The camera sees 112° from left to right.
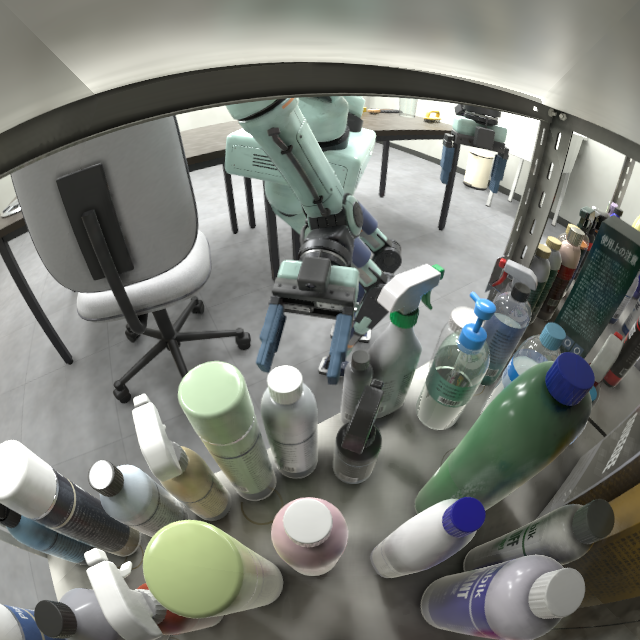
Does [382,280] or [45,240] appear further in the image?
[382,280]

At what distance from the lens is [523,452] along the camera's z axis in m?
0.190

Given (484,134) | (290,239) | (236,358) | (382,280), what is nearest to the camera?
(484,134)

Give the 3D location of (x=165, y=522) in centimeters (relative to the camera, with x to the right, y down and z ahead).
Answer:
(-17.2, 22.5, 28.7)

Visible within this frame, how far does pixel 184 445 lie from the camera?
95.1 cm

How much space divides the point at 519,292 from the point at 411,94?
30.8 cm

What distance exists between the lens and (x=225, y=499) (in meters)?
0.344

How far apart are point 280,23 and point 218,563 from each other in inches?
8.67

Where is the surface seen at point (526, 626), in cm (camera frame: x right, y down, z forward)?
(13.6, 20.2, 11.5)

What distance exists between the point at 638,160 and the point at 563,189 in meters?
2.595

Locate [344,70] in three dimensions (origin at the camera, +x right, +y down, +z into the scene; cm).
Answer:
(1.7, -16.9, 17.7)

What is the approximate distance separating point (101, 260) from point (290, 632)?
737 millimetres

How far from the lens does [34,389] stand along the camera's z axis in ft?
3.454

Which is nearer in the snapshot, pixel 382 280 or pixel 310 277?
pixel 310 277

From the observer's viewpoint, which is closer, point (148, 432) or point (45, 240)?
point (148, 432)

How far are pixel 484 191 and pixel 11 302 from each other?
4053 millimetres

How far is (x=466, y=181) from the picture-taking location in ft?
9.138

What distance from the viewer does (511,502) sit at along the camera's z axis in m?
0.355

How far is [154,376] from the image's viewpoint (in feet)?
3.785

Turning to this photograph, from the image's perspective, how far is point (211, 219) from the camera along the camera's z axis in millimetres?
2154

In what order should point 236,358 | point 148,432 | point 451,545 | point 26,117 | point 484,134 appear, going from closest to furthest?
point 26,117
point 451,545
point 148,432
point 484,134
point 236,358

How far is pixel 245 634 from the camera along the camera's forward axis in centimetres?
24.3

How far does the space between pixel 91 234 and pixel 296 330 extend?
911mm
